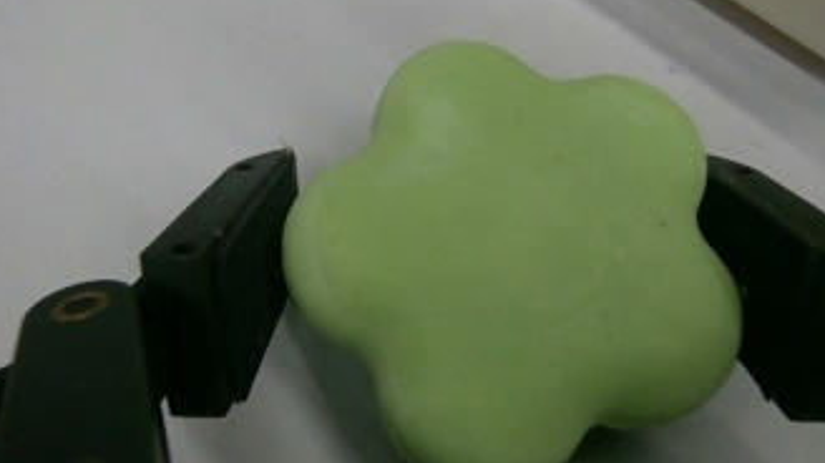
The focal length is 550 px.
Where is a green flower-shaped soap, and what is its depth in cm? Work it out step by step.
Position in the image: (501, 262)
Endpoints: (299, 302), (695, 208)
Apparent size = sqrt((695 - 299)^2 + (302 - 208)^2) = 407 px
Physical size: about 5.2 cm
Depth = focal length * physical size / apparent size = 550 * 5.2 / 407 = 7.0 cm
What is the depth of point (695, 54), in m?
0.121
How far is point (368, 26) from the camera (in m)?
0.124
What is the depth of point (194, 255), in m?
0.062
